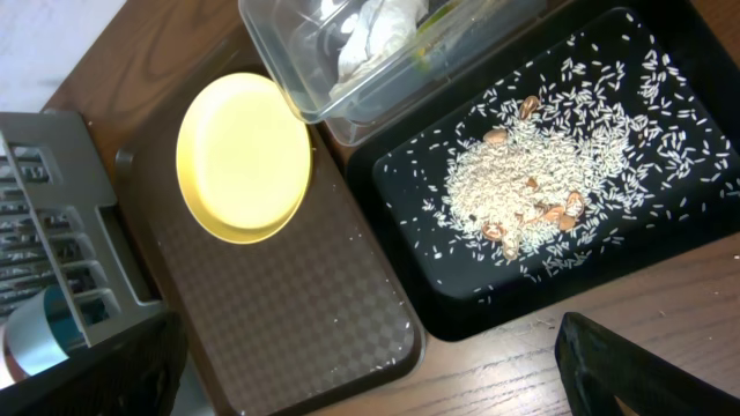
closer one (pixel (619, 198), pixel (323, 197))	pixel (619, 198)
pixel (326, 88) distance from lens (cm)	33.6
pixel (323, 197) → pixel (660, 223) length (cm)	29.0
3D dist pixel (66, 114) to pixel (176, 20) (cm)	22.9
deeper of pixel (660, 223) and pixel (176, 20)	pixel (176, 20)
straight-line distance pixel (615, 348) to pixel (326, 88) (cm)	30.6
